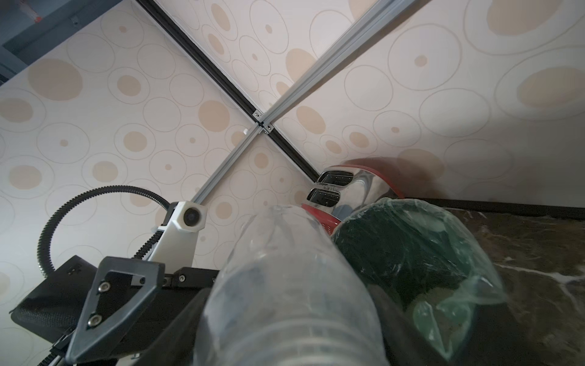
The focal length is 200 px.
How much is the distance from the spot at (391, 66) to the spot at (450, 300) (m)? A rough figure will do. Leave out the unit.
0.35
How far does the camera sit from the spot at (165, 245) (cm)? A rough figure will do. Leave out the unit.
24
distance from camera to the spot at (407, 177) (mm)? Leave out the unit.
565
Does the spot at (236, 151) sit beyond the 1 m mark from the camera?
No
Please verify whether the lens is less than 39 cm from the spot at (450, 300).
Yes
